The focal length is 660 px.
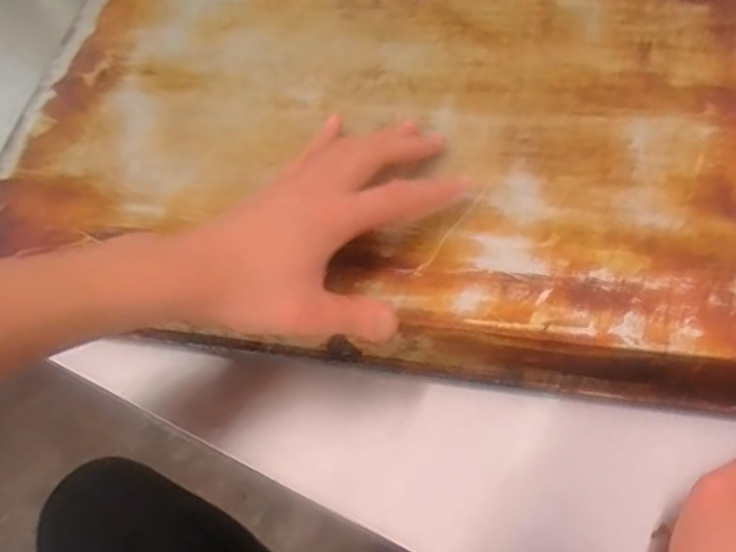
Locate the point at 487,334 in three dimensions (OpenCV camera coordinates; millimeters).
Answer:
(72, 35, 387)

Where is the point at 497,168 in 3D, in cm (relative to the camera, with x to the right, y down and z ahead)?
(8.7, -7.1, 43.4)

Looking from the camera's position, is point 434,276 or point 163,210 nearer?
point 434,276

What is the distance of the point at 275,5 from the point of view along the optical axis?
1.847 ft

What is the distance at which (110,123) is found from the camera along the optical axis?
1.778 feet

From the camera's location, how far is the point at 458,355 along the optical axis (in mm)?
408

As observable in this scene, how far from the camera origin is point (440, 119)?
46.5cm

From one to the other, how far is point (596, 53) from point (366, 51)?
0.559 ft

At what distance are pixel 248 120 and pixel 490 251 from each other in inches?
8.42

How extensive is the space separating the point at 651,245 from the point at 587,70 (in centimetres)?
14.6

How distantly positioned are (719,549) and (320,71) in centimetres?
41.3

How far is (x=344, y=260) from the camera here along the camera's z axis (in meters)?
0.425

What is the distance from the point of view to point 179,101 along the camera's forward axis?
0.536m

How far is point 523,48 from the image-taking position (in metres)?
0.482

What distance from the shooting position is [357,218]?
0.403 metres

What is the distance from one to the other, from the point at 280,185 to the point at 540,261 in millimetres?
177

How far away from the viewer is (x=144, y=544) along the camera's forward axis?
0.680 m

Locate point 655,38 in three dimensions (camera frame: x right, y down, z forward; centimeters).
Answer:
(20.6, -16.9, 46.0)

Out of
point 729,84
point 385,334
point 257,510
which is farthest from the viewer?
point 257,510

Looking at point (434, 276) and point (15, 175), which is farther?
point (15, 175)

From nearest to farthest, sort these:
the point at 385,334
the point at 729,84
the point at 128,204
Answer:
the point at 385,334 → the point at 729,84 → the point at 128,204

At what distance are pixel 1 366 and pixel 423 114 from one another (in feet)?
0.992

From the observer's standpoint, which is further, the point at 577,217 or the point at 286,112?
the point at 286,112
